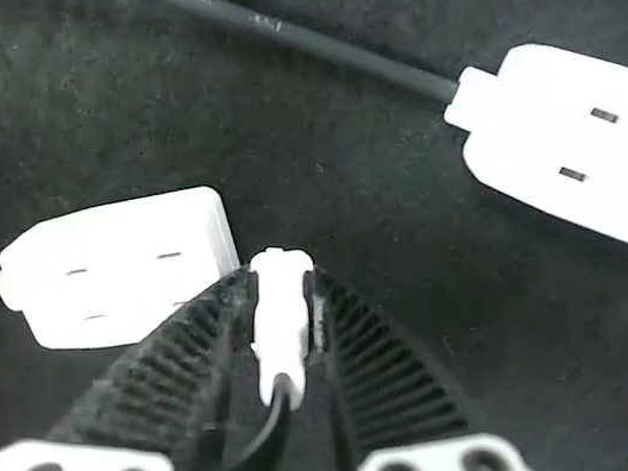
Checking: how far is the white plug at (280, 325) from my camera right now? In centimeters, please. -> 11.7cm.
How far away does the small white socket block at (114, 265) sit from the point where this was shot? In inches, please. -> 4.9in.
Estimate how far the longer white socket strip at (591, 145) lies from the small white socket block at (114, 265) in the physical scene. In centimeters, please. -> 10.1cm.
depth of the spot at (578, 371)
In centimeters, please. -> 13.9cm.
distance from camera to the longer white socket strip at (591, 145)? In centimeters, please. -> 9.6cm.
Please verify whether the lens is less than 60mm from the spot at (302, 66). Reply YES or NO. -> NO.
